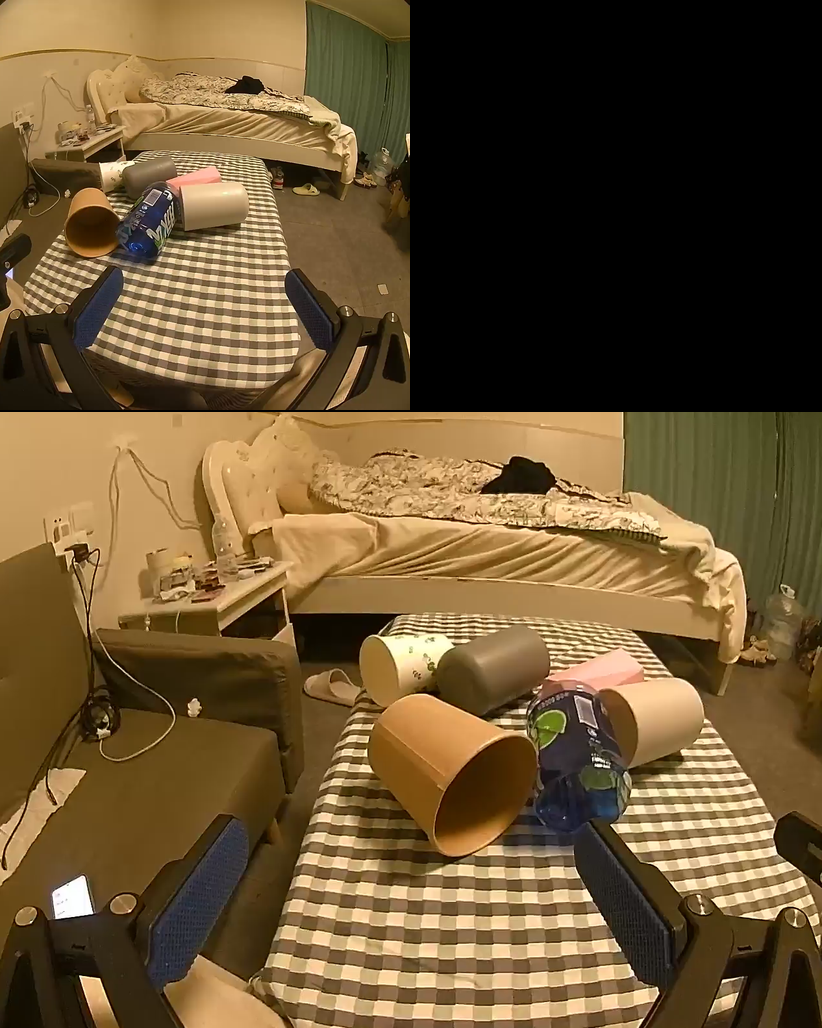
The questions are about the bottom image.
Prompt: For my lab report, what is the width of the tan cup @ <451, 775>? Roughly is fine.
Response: Somewhere near 0.08 meters.

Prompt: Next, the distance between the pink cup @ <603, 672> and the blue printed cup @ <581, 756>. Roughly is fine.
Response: About 0.14 meters apart.

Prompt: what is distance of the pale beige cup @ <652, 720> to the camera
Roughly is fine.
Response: 0.28 meters, roughly.

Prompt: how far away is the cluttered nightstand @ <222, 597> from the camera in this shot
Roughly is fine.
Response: About 0.93 meters.

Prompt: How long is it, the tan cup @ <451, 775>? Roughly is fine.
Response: I make the tan cup @ <451, 775> about 0.12 meters.

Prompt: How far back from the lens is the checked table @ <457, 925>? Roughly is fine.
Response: The camera is 0.20 meters from the checked table @ <457, 925>.

